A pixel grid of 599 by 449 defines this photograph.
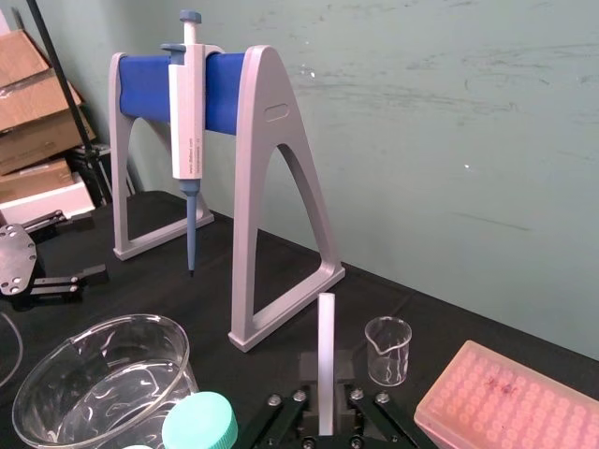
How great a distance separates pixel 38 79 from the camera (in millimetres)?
1415

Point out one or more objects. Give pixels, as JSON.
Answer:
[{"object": "rod", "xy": [325, 366]}]

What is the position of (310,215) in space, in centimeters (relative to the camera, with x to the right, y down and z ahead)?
(0.8, -1.7, 41.5)

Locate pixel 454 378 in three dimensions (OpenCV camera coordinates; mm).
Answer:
(111, 108, 268)

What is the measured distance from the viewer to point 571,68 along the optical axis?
1.499ft

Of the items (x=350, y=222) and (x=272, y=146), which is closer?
(x=272, y=146)

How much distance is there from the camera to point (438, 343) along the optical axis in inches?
14.34

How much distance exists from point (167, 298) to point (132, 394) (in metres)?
0.22

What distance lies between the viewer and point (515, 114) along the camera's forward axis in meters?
0.52

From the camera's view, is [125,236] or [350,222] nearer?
[125,236]

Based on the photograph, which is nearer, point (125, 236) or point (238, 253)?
point (238, 253)

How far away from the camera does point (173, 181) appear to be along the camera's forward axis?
1.41m

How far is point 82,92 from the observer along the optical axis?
62.66 inches

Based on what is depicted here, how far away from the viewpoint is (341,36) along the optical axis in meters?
0.65

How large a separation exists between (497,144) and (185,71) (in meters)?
0.46

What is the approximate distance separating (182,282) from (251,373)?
0.613 feet

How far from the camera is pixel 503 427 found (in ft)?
0.77

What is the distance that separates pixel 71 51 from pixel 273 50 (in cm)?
162.6
